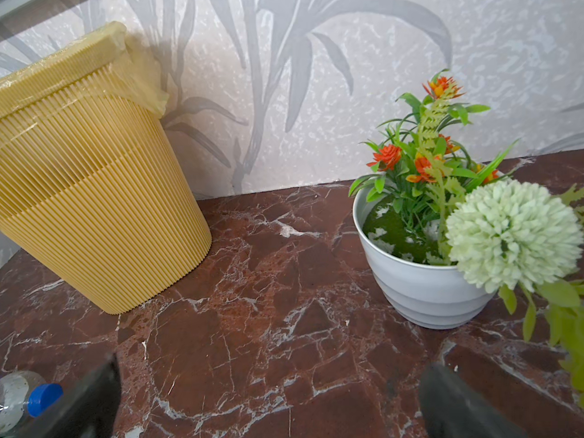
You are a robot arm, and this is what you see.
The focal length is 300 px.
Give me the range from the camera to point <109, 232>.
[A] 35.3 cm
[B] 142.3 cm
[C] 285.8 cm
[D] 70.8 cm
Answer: [A]
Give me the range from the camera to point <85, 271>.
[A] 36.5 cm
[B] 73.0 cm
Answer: [A]
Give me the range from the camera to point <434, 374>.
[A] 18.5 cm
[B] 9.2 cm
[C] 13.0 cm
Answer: [B]
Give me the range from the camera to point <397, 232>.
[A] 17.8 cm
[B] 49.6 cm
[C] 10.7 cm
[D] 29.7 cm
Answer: [D]
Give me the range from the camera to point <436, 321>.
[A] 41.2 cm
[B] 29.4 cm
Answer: [B]
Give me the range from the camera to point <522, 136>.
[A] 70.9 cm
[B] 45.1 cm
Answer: [B]
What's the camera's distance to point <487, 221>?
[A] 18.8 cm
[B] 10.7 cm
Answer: [A]
